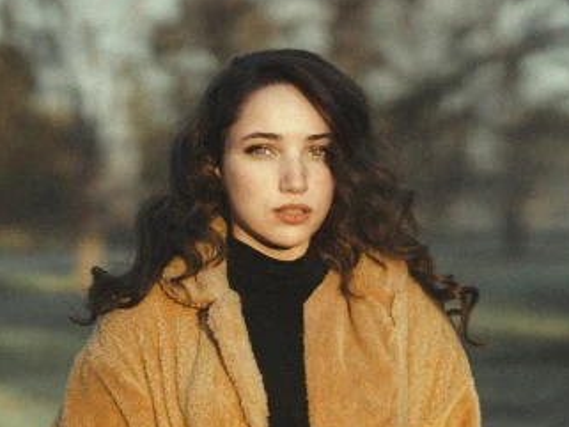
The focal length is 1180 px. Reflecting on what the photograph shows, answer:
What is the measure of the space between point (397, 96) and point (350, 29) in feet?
3.22

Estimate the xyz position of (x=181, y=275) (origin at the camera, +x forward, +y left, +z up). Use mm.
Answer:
(1995, 175, -106)

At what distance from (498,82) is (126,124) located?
1231cm

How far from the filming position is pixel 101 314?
204cm

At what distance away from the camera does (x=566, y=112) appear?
43.4 ft

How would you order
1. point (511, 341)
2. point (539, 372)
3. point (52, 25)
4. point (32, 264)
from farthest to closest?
point (32, 264)
point (52, 25)
point (511, 341)
point (539, 372)

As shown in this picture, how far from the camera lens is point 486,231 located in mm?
61255

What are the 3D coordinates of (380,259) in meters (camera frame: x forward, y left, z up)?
(2.10, -0.17, -0.08)

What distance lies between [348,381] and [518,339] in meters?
13.3

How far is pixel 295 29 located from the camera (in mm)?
12005

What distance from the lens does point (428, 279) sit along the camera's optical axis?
2.17 metres

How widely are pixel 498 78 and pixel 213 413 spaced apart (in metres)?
11.4

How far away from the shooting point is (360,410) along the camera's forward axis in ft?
6.37

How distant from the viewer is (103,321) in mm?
2017

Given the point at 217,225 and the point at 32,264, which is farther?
the point at 32,264

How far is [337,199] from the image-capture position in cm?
213

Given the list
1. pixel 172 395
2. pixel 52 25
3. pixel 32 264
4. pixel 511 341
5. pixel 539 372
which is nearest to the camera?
pixel 172 395

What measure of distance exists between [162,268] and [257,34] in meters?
10.1

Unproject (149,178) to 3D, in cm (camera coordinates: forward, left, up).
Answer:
(1937, 222, 58)

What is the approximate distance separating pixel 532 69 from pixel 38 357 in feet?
22.8

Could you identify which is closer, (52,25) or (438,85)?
(438,85)

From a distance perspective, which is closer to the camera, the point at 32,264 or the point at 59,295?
the point at 59,295

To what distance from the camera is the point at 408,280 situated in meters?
2.12
